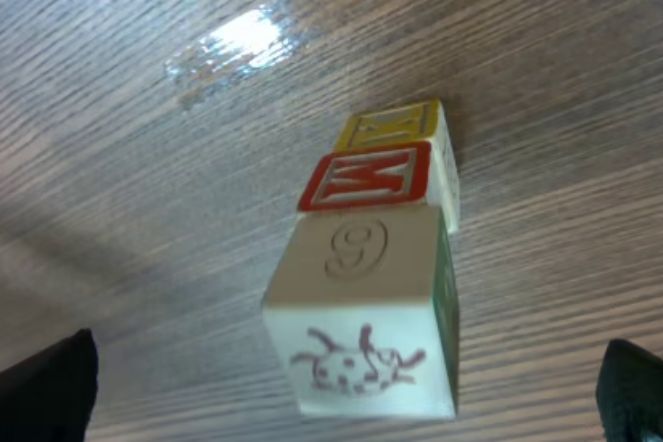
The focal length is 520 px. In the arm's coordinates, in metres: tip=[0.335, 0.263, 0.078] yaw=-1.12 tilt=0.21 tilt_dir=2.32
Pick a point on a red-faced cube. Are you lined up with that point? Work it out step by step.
Red-faced cube: at (378, 175)
Where the gripper would land: (346, 363)
Offset right in the image: about -0.001 m
Offset up in the image: about 0.017 m
Image right, in the arm's axes = (cos(yaw), sin(yaw)) = (cos(-1.12), sin(-1.12)) = (0.436, -0.900)
Image up, in the arm's axes = (-sin(yaw), cos(yaw)) = (0.900, 0.436)
Move = offset right * image right + offset up * image up = -0.001 * (0.436, -0.900) + 0.017 * (0.900, 0.436) = (0.015, 0.008) m
Goal = tip + move = (0.335, 0.263) + (0.015, 0.008) = (0.350, 0.271) m
Distance to move = sqrt(0.015^2 + 0.008^2) = 0.017 m
Lined up (within 0.02 m)? 0.017 < 0.02, so yes
